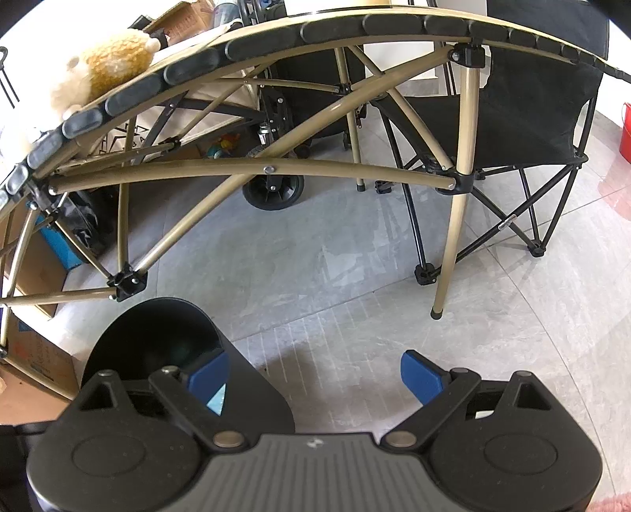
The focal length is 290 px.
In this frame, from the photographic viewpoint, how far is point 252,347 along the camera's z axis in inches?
22.18

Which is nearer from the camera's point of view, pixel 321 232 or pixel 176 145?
pixel 176 145

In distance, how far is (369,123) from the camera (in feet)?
3.348

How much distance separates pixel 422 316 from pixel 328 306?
18.5 centimetres

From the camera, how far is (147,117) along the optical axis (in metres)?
0.542

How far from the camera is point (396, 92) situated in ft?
1.079

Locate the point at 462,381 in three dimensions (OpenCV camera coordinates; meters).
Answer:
(0.045, 0.031, 0.080)

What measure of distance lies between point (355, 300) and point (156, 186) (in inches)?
39.70

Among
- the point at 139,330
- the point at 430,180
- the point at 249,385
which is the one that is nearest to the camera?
the point at 430,180

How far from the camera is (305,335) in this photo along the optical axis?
21.96 inches

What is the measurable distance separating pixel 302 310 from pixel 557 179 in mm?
568

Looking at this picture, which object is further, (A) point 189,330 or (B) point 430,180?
(A) point 189,330

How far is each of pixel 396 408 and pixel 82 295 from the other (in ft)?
1.595

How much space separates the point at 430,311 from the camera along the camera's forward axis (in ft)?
1.757

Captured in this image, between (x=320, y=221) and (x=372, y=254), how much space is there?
17.1 cm

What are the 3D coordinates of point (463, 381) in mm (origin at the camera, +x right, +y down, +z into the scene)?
(46, 31, 80)

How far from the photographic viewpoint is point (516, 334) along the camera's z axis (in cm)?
46.6

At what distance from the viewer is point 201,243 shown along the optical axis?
772 mm

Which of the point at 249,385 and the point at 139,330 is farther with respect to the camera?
the point at 139,330

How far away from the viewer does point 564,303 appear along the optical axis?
468 millimetres

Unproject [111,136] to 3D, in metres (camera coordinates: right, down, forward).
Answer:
(-0.528, -0.379, 0.543)

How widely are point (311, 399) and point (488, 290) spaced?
0.412 m

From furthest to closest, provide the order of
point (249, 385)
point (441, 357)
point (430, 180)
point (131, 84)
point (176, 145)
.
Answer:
1. point (176, 145)
2. point (441, 357)
3. point (249, 385)
4. point (430, 180)
5. point (131, 84)
